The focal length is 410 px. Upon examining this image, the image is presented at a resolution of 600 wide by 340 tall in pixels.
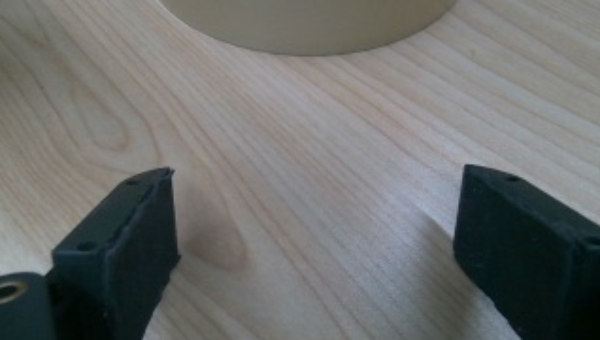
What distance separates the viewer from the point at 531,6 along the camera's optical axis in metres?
0.15

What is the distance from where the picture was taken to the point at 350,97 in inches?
5.08

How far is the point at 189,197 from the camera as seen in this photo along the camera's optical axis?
0.11m

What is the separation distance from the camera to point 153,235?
7.3 centimetres

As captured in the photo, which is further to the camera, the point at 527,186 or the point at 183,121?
the point at 183,121

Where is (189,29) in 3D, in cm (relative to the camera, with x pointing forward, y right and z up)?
(14.1, -3.9, 4.9)

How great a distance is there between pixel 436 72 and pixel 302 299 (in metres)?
0.09

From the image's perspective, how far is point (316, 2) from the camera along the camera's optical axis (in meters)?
0.12

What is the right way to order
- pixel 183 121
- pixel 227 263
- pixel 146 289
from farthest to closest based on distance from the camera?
pixel 183 121 → pixel 227 263 → pixel 146 289

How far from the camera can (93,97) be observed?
0.13 metres

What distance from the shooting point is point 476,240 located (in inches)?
3.32

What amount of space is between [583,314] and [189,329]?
7.6 centimetres

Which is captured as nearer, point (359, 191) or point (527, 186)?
point (527, 186)

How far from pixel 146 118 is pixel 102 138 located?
0.046 ft

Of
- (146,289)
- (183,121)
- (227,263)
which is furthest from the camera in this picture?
(183,121)

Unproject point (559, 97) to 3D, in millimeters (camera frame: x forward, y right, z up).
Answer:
(132, 81, 23)

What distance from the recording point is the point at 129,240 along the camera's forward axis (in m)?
0.06

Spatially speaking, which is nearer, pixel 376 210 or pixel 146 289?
pixel 146 289

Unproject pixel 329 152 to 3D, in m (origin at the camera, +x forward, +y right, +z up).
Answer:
(0.119, 0.008, 0.005)

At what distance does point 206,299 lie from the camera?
98 mm

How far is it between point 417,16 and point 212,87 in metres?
0.07

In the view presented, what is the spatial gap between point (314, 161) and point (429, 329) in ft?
0.17

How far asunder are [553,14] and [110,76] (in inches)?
6.16
